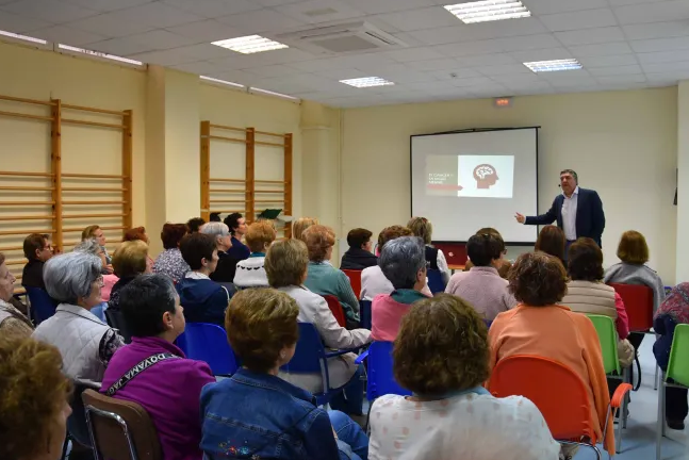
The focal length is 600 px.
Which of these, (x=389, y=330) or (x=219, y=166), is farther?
(x=219, y=166)

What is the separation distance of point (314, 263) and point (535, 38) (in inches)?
156

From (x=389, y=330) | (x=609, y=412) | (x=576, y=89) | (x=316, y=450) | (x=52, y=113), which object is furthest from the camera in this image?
(x=576, y=89)

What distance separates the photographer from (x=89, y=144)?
7399mm

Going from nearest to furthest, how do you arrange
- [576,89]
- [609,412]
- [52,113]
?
1. [609,412]
2. [52,113]
3. [576,89]

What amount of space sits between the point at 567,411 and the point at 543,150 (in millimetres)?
7995

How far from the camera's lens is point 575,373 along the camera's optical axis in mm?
2127

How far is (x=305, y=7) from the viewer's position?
528 centimetres

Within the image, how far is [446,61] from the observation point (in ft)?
23.9

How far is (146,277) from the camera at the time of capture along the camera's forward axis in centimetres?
213

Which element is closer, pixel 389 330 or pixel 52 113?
pixel 389 330

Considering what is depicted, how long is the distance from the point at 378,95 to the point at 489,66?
8.19 feet

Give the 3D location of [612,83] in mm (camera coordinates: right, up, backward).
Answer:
(3853, 2102, -8497)

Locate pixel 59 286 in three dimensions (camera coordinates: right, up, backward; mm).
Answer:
(-1177, -234, -2502)

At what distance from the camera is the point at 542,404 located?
218 centimetres

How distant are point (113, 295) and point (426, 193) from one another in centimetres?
751

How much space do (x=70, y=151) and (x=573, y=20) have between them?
5752 millimetres

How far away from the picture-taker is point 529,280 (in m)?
2.28

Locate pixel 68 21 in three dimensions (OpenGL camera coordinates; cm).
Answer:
(-265, 200, -576)

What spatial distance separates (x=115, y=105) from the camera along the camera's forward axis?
25.1ft

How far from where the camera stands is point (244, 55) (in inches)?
280

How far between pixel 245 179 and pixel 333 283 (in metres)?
6.20
